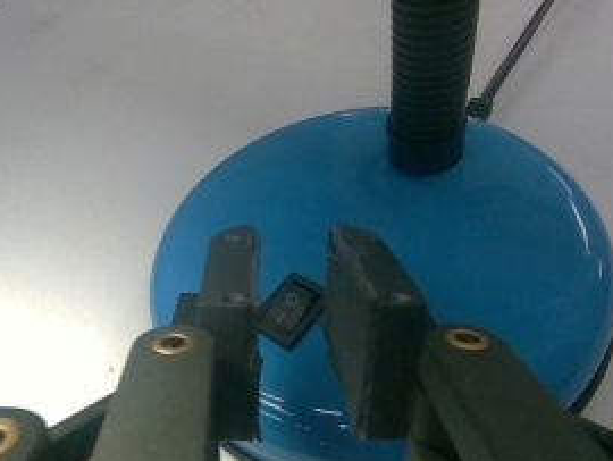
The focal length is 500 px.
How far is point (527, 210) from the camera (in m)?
0.142
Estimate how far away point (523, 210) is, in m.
0.143
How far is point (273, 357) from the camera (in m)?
0.130
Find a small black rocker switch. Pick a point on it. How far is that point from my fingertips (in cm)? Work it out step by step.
Where the fingertips would meet: pixel (294, 301), depth: about 11.2 cm
Small black rocker switch: pixel (289, 307), depth: about 13.6 cm
Forward = object depth - fingertip depth = 13.6 - 11.2 = 2.4 cm
Right of the fingertips: about 0.0 cm
Down from the fingertips: about 0.3 cm
Distance = sqrt(forward^2 + right^2 + down^2) = sqrt(2.4^2 + 0.0^2 + 0.3^2) = 2.4 cm
